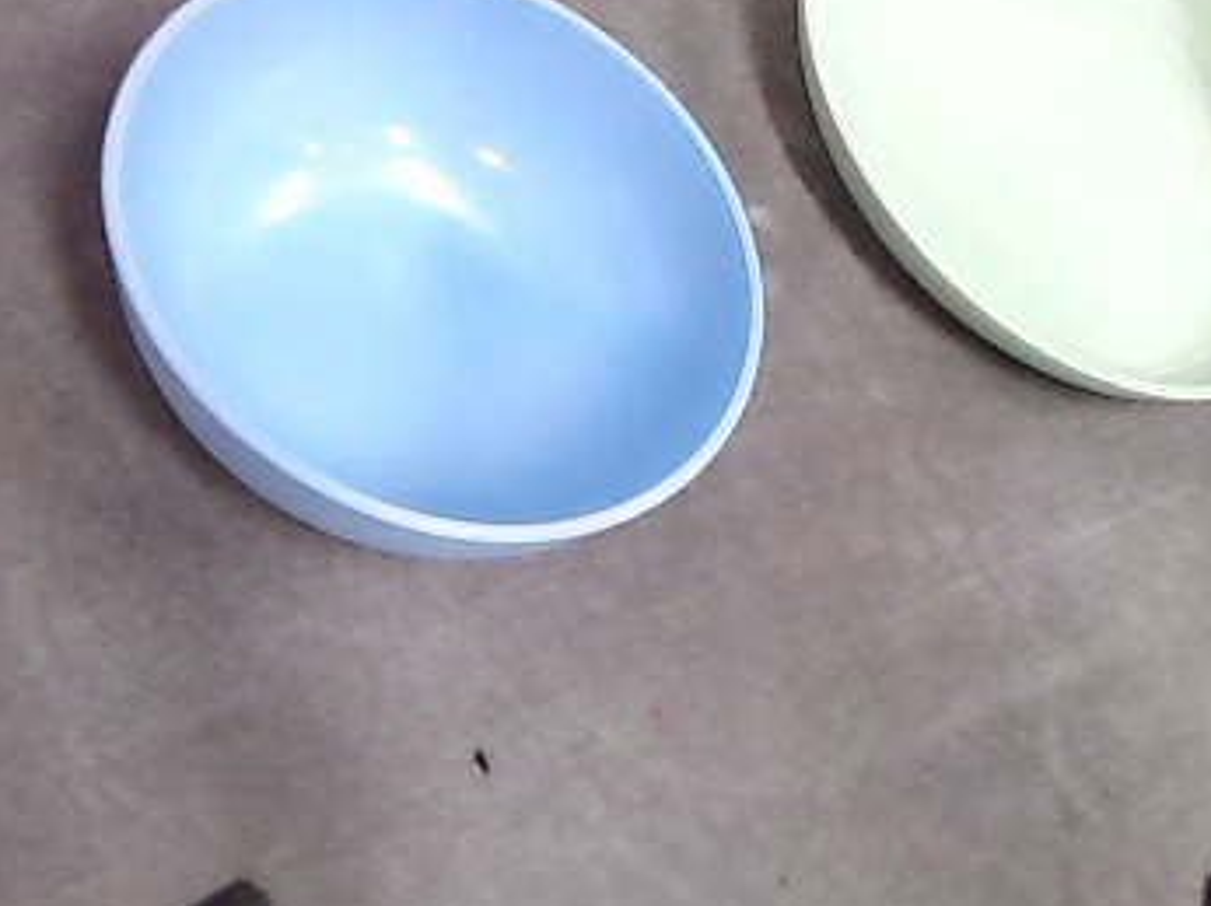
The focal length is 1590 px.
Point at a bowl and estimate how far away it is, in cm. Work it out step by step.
Position in the image: (428, 246)
Edge pixels: (106, 251), (757, 251)
Size in pixels = 757 − 106 = 651 px
Actual size ≈ 14.2 cm
Depth = focal length × actual size ÷ size in pixels = 1590 × 14.2 ÷ 651 = 34.7 cm
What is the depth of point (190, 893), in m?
0.303
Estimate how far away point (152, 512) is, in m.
0.329
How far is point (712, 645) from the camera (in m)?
0.378
